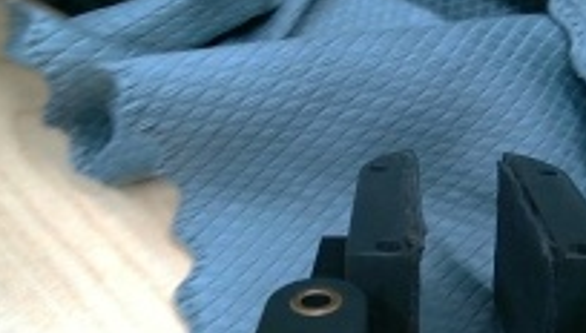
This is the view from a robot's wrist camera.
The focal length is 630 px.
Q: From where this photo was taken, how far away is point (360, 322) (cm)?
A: 6.4 centimeters
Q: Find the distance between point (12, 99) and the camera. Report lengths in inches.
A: 6.0 inches
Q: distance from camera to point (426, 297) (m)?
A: 0.097 meters
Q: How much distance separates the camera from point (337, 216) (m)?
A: 0.104 meters
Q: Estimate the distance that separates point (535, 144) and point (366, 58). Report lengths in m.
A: 0.034 meters
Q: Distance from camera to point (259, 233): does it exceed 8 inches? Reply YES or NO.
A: NO
